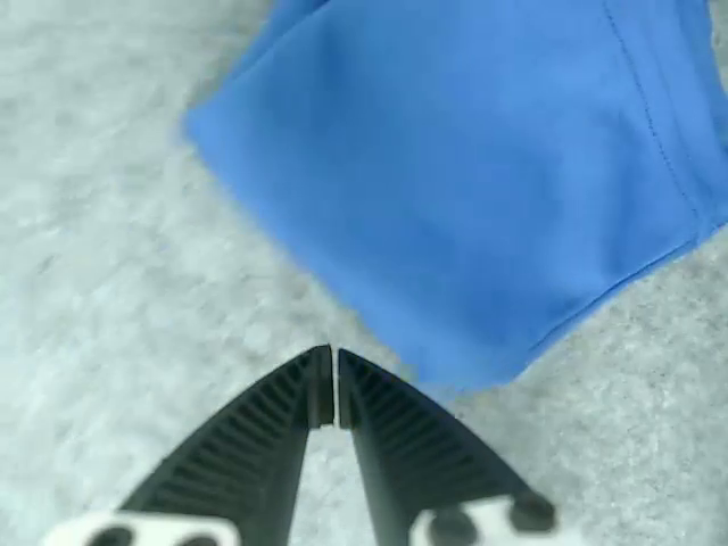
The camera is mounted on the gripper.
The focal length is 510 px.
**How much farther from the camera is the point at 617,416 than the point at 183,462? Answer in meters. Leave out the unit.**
0.141

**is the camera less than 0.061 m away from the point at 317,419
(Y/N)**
N

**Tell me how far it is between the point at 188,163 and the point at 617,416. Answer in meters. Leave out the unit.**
0.218

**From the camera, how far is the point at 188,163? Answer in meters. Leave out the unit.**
0.215

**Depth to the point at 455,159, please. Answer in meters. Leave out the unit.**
0.199

